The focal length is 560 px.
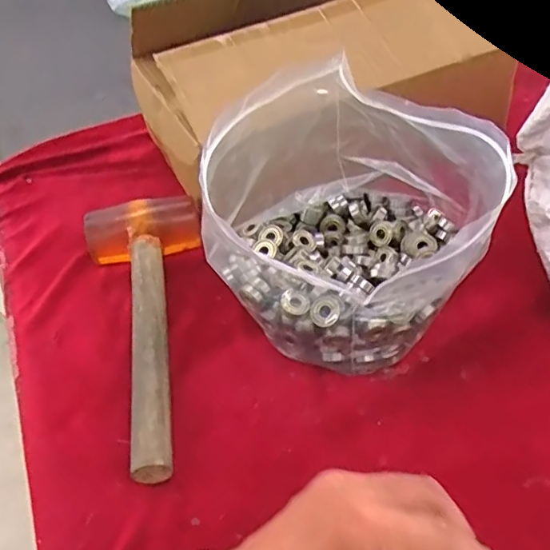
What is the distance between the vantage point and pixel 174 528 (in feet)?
1.216

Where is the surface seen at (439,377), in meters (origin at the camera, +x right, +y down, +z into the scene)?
(0.127, 0.079, 0.433)

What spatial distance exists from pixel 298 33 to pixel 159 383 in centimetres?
37.1

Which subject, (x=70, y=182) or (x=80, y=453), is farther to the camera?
(x=70, y=182)

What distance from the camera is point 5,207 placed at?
67.0cm

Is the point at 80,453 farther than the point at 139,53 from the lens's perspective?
No

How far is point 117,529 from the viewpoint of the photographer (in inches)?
14.74

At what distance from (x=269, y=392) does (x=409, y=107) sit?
0.758 feet

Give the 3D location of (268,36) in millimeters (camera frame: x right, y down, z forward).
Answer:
(-7, -238, 560)

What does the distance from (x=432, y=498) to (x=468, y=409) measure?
0.494 feet

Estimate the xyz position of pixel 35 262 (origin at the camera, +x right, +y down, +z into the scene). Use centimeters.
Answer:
(-24.1, -1.2, 56.5)

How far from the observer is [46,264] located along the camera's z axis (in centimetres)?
56.3

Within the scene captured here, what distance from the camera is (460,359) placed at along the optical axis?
0.442 metres

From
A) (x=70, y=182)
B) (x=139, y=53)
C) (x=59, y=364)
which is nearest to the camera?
(x=59, y=364)

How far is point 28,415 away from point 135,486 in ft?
0.383

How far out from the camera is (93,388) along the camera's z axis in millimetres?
446

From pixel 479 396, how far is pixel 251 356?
0.179m

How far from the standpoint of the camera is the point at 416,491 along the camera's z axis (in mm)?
273

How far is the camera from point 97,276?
547 mm

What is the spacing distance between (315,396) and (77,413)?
183 millimetres

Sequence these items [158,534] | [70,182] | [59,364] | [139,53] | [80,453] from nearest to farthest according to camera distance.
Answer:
[158,534] → [80,453] → [59,364] → [139,53] → [70,182]

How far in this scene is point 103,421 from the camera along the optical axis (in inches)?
16.78

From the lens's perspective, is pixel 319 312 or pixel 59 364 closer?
pixel 319 312
